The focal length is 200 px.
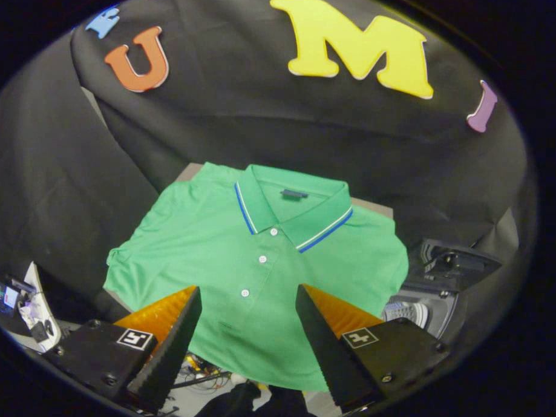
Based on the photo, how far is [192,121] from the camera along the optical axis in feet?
1.880

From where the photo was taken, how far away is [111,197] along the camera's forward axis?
632 mm

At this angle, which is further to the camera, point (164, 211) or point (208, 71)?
point (208, 71)

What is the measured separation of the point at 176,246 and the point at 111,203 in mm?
740

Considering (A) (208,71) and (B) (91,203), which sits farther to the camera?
(B) (91,203)

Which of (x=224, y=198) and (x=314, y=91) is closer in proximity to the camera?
(x=224, y=198)

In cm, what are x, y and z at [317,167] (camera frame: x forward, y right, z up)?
(68.4, 14.7, 16.7)

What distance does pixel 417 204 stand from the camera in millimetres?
695

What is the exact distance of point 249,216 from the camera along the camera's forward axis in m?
0.254

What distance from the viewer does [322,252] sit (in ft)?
0.724

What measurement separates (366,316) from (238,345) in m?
0.142

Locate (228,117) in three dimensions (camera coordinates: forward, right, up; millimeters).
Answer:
(545, -148, 335)

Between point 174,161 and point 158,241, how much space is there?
65.6 centimetres

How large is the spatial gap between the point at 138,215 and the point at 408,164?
1.188m

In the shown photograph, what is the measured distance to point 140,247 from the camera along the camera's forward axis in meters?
0.219

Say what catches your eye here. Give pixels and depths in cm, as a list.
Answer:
- green polo shirt (251,265): 21.2 cm

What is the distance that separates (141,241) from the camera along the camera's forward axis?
0.738 ft

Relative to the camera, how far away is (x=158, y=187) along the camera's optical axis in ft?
2.918
